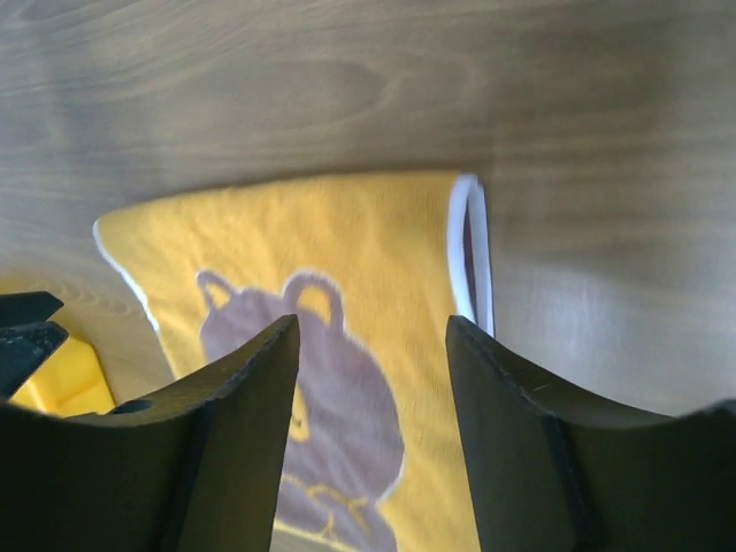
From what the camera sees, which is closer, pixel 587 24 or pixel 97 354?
pixel 587 24

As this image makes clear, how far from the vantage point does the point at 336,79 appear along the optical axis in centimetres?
19.2

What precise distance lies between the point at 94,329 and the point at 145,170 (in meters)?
0.210

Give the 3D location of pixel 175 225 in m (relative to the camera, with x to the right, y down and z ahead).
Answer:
(-0.120, -0.030, 0.273)

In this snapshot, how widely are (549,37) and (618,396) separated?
134mm

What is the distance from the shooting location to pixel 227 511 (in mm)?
80

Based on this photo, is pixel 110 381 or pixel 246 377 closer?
pixel 246 377

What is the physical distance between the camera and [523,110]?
0.516ft

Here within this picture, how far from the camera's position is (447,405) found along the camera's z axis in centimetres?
21.2

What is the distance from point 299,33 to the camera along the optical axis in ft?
0.634

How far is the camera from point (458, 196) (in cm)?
16.7

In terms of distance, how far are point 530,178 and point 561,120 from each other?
2.2 cm

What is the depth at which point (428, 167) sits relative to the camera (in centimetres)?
18.4

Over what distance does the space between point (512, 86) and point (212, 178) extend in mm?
172

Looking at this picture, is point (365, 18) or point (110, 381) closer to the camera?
point (365, 18)

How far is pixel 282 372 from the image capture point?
0.120 m

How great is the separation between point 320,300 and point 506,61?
13.7 cm

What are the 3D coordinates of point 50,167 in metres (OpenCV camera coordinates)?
(-0.255, -0.085, 0.353)

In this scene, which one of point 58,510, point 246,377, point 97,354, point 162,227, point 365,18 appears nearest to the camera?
point 58,510

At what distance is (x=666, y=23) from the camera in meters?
0.129

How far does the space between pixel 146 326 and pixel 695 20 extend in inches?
14.88

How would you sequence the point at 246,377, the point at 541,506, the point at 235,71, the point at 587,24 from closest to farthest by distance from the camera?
1. the point at 541,506
2. the point at 246,377
3. the point at 587,24
4. the point at 235,71

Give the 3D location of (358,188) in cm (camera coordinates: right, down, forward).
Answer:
(-0.6, -3.7, 19.3)
